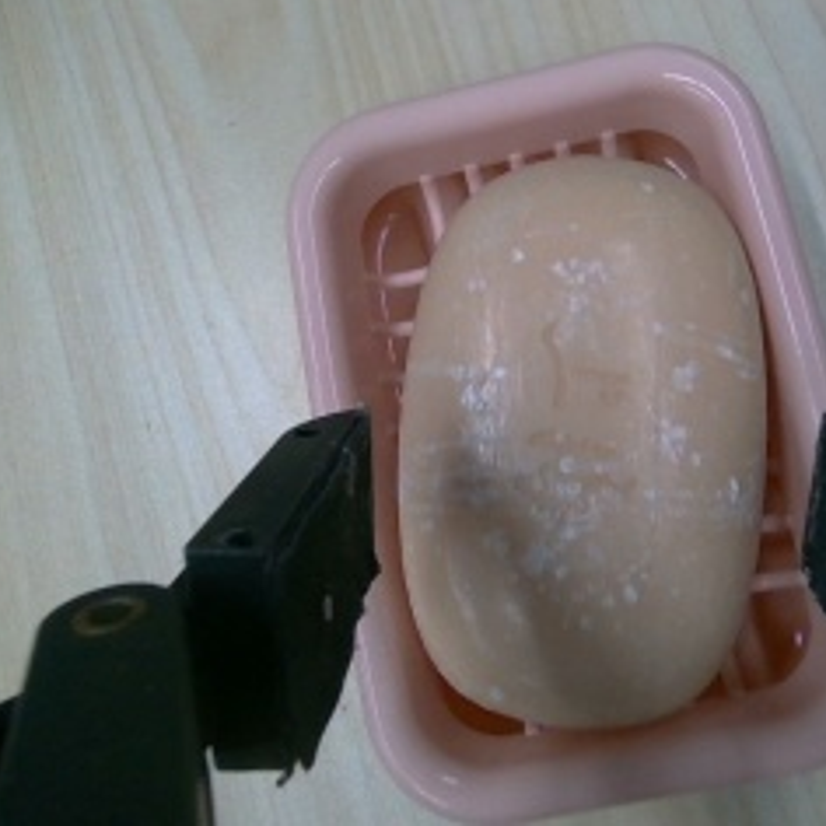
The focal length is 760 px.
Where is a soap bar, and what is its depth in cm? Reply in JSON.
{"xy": [582, 414], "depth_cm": 10.9}
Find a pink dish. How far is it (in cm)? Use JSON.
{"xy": [649, 103], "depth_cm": 13.0}
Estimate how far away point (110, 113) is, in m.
0.18
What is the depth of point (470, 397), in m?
0.11
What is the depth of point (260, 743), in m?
0.07
